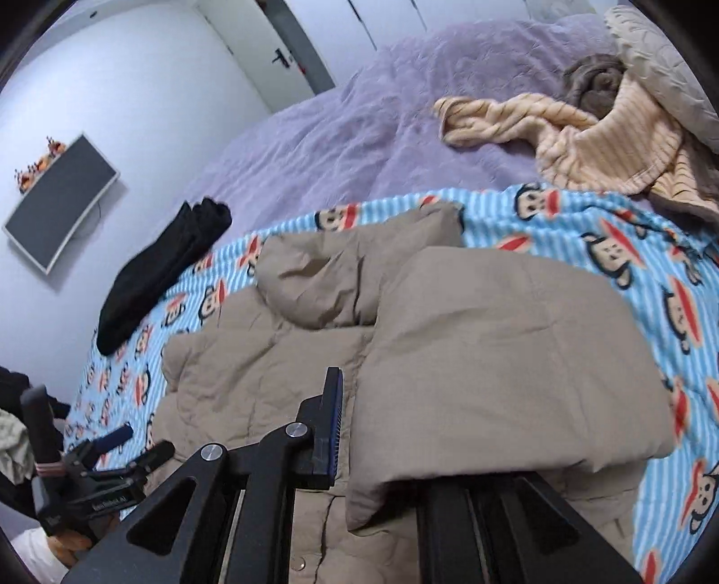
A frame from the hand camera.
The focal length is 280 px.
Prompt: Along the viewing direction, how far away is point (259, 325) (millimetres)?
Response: 303

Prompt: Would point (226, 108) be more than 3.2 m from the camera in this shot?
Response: nope

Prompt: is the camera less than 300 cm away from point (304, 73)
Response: yep

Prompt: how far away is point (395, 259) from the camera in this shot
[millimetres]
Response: 252

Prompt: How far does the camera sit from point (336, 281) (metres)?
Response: 0.277

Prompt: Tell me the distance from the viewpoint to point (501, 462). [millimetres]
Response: 52

